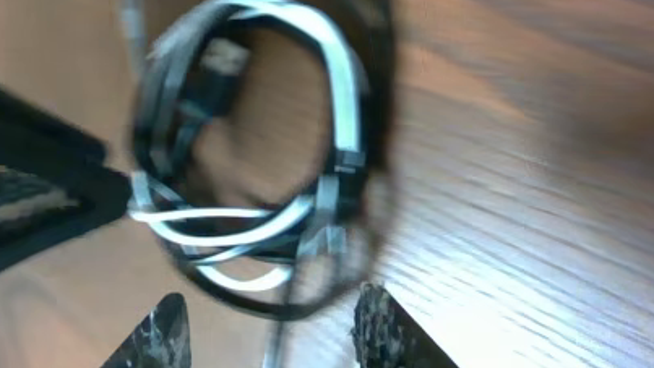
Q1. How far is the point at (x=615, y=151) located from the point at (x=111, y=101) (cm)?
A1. 22.2 centimeters

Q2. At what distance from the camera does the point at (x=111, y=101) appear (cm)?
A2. 26.0 centimeters

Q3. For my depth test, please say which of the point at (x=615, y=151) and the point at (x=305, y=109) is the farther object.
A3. the point at (x=305, y=109)

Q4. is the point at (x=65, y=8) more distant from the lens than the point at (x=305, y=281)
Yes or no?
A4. yes

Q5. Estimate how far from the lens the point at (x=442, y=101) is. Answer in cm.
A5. 15.9 centimeters

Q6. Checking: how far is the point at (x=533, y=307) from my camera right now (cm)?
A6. 14.6 centimeters

